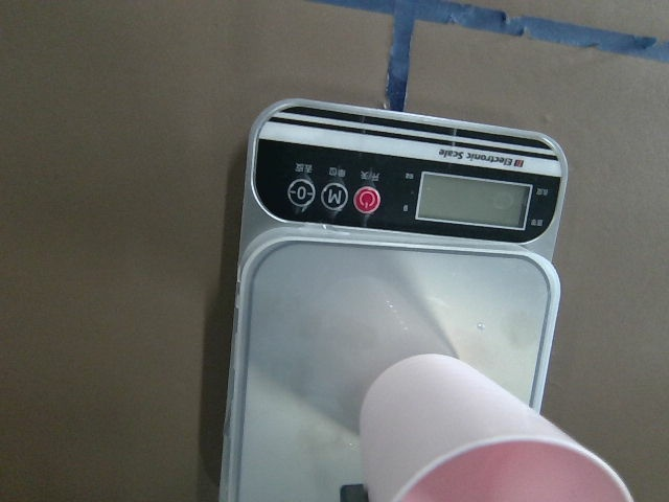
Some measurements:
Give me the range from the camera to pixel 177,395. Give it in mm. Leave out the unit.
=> 239
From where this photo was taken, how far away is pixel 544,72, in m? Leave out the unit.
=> 0.240
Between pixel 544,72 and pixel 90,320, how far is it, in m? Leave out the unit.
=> 0.248
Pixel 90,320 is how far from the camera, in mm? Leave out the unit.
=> 225
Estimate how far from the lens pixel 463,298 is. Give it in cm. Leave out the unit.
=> 21.6
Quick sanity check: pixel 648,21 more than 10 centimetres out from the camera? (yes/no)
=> yes
